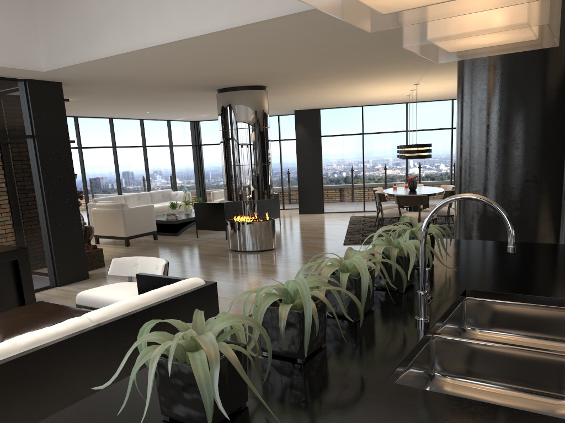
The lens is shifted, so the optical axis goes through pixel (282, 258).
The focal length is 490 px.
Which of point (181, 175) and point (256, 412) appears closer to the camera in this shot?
point (256, 412)

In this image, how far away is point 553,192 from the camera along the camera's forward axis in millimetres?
3742

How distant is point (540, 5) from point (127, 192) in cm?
1197

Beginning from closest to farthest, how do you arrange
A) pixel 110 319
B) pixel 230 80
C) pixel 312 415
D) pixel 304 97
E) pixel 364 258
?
pixel 312 415, pixel 364 258, pixel 110 319, pixel 230 80, pixel 304 97

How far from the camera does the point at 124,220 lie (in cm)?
955

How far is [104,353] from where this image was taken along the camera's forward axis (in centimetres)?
275

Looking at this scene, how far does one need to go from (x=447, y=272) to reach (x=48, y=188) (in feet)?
19.3

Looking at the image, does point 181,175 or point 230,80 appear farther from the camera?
point 181,175

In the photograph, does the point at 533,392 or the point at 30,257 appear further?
the point at 30,257

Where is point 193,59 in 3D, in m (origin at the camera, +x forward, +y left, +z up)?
(5.51, 1.01, 2.25)

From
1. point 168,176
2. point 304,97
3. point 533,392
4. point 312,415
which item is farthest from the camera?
point 168,176

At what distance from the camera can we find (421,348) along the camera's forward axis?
4.76ft

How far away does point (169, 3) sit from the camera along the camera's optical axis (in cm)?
458

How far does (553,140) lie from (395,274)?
2506mm

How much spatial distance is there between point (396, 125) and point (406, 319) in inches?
458

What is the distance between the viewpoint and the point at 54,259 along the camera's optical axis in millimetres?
6643

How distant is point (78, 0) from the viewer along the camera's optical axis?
17.1 ft

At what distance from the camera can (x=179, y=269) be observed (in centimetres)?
744

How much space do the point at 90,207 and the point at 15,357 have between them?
982 cm

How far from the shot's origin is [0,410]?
2.28m

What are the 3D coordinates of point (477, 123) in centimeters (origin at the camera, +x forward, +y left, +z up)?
(362, -145, 101)

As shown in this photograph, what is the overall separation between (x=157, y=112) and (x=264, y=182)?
4.52m

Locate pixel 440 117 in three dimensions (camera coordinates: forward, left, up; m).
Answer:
(12.18, -3.95, 3.52)
